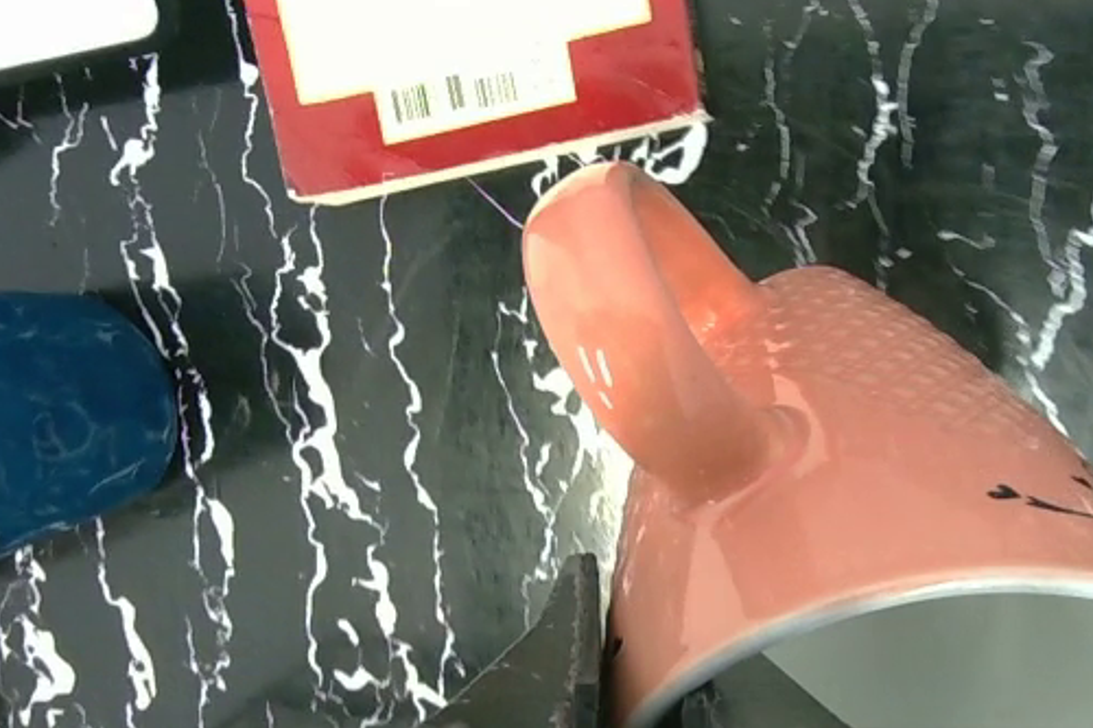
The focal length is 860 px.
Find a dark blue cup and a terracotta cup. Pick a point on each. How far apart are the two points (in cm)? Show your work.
Dark blue cup: at (60, 394), depth ~ 27.2 cm
Terracotta cup: at (871, 547), depth ~ 8.6 cm
Gap across the image ~ 21.5 cm
Depth gap = 27.2 - 8.6 = 18.6 cm
Straight-line distance = sqrt(gap across the image**2 + depth gap**2) = sqrt(21.5**2 + 18.6**2) = 28.4 cm
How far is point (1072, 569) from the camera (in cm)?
8.4
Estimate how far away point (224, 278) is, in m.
0.30
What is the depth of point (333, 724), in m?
0.34
